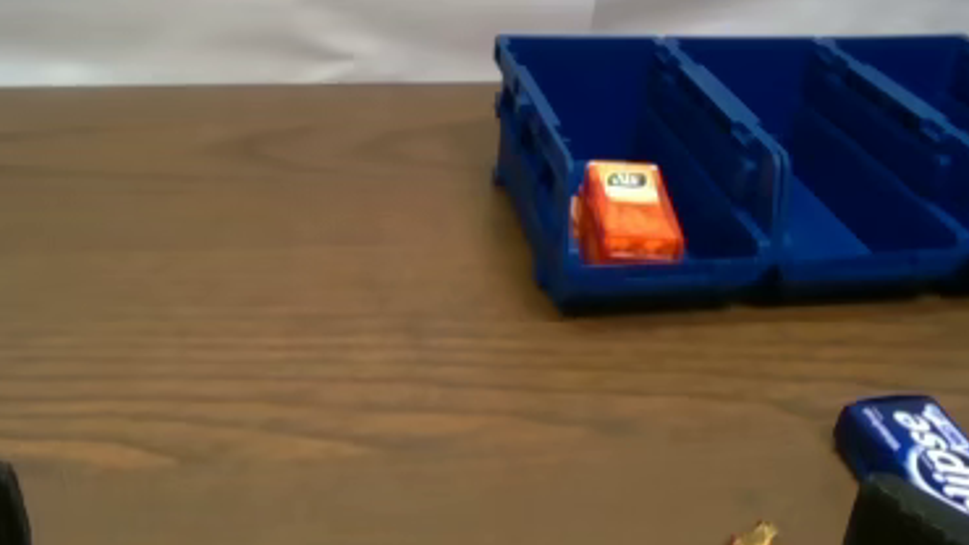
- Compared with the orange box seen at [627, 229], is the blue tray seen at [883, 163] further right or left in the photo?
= right
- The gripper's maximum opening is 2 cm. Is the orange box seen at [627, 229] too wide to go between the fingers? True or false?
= True
